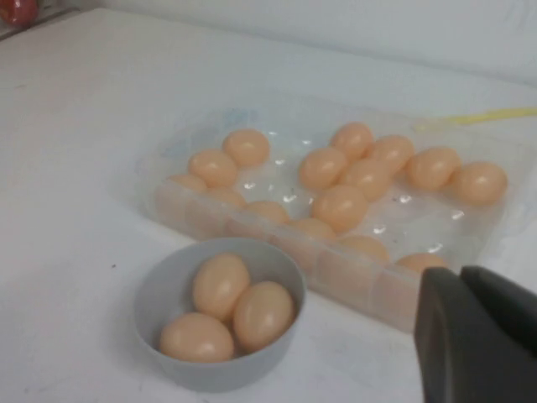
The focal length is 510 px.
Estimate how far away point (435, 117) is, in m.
0.639
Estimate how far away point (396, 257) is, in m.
0.429
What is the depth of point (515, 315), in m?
0.090
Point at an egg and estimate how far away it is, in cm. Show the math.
Position in the image: (263, 315)
Opposite edges: (234, 328), (292, 299)
Apparent size = √((292 − 234)² + (328 − 299)²) = 65 px
Actual size ≈ 4.7 cm
Depth = focal length × actual size ÷ apparent size = 510 × 4.7 ÷ 65 = 36.9 cm
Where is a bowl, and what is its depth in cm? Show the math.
Position in the image: (163, 298)
Opposite edges: (157, 362), (289, 257)
Apparent size = √((289 − 157)² + (362 − 257)²) = 169 px
Actual size ≈ 12.1 cm
Depth = focal length × actual size ÷ apparent size = 510 × 12.1 ÷ 169 = 36.5 cm
